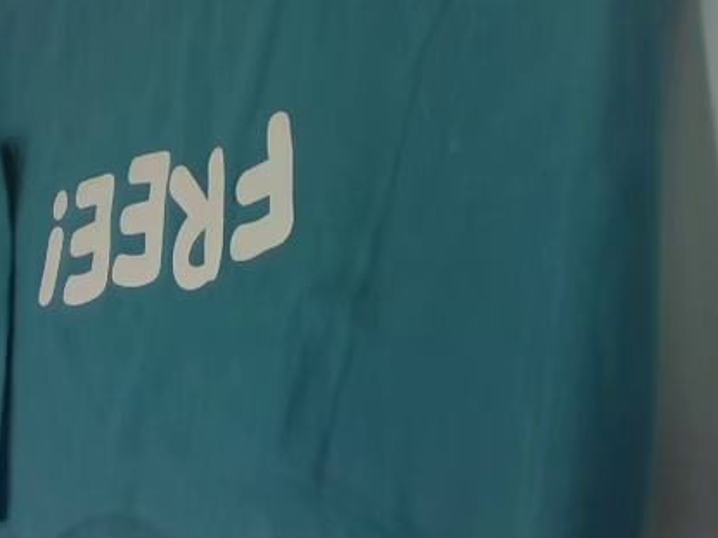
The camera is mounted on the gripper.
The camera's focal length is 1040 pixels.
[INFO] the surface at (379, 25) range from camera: 324 mm
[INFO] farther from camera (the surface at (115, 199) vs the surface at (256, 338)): the surface at (115, 199)
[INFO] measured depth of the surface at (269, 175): 351 mm
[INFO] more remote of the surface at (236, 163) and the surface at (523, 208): the surface at (236, 163)
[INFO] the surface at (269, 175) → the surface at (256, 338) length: 56 mm
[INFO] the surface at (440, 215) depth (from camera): 292 mm
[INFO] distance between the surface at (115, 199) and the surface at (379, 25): 155 mm
